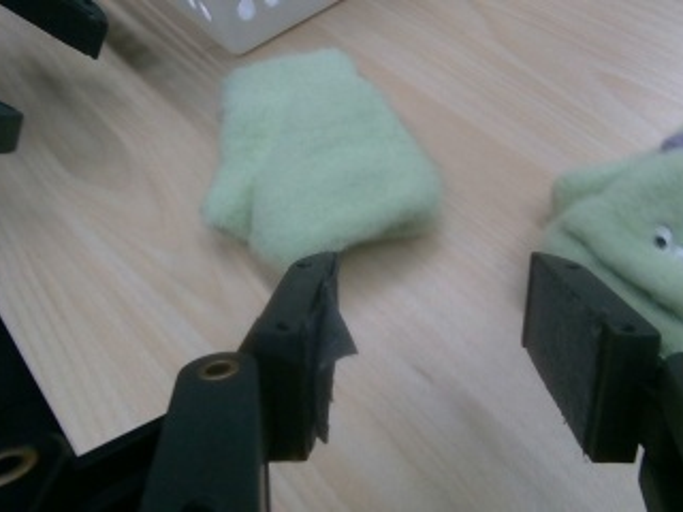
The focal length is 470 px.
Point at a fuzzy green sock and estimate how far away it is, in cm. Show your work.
Pixel: (325, 186)
Opposite edges: (216, 178), (407, 131)
Apparent size = sqrt((407 - 216)^2 + (178 - 131)^2) = 197 px
Actual size ≈ 7.4 cm
Depth = focal length * actual size / apparent size = 470 * 7.4 / 197 = 17.7 cm
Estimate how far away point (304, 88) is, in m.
0.19
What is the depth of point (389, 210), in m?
0.16
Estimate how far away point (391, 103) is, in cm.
21.2
